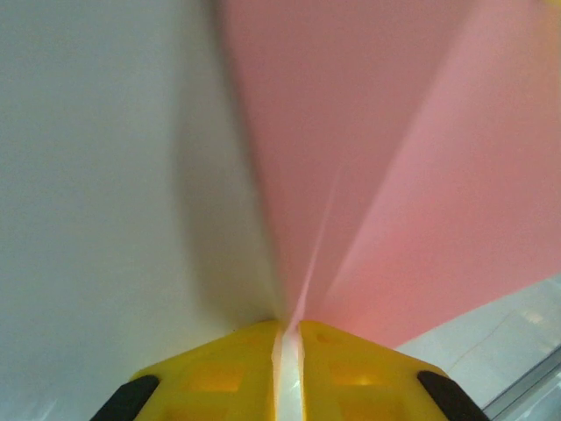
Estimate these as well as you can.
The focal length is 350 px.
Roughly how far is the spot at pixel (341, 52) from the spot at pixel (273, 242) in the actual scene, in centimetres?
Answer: 4.6 cm
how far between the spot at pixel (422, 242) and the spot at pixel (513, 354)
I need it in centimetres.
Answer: 14.8 cm
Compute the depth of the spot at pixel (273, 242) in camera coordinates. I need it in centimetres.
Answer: 8.5 cm
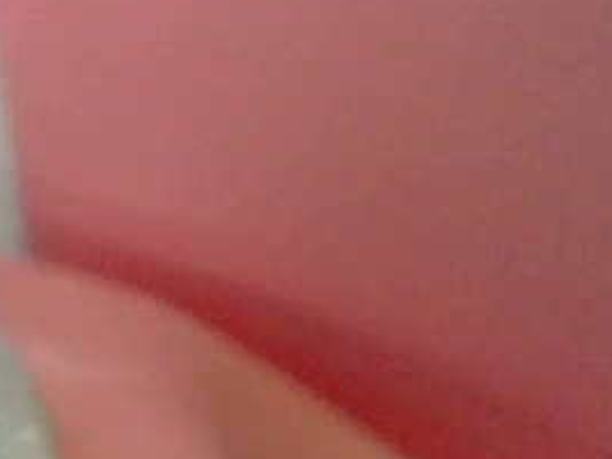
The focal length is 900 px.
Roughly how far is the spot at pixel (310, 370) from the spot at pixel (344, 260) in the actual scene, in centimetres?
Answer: 1.5 cm
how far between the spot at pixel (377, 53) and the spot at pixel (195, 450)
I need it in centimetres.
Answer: 5.6 cm
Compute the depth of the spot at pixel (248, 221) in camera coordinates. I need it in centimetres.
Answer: 8.9 cm
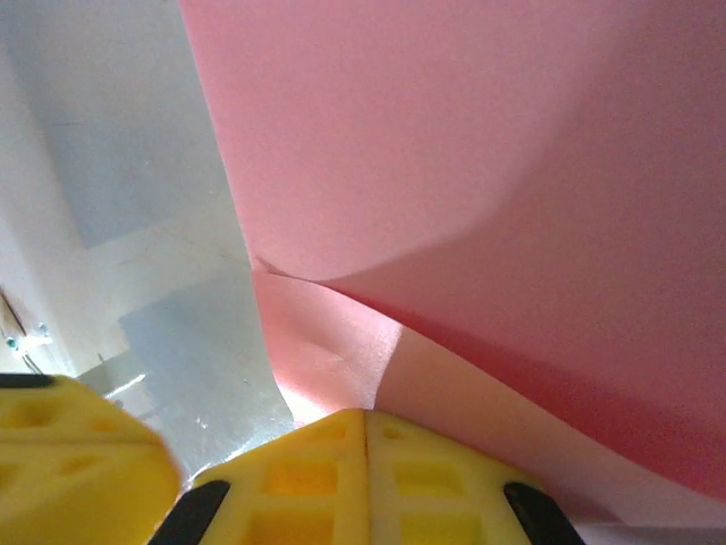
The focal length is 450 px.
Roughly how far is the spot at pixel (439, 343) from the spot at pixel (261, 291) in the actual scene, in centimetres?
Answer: 4.5 cm
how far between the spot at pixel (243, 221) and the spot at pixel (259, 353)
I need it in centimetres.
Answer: 3.9 cm
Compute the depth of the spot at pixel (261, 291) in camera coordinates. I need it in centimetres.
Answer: 9.9 cm
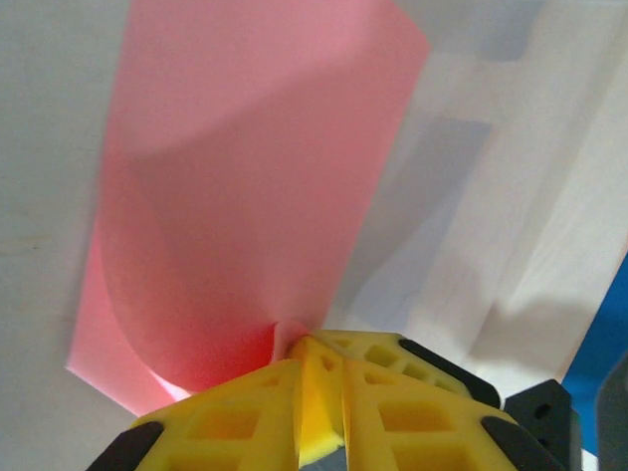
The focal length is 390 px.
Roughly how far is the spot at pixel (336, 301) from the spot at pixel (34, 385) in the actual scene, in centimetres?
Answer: 10.7 cm
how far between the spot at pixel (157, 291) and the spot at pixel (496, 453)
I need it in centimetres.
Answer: 7.1 cm
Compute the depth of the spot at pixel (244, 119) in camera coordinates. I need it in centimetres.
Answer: 8.8 cm
